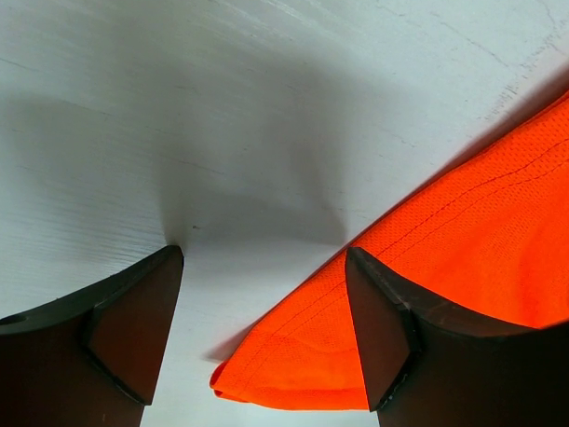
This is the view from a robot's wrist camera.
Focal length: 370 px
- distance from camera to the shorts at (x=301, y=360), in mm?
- 217 millimeters
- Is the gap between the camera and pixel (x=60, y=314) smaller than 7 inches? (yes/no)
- yes
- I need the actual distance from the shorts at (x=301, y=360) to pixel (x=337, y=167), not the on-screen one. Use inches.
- 5.4 inches
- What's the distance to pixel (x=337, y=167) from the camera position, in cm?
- 12.5 centimeters
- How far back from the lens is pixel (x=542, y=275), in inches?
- 7.3 inches
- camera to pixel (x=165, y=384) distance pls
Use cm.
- 25.4 centimeters
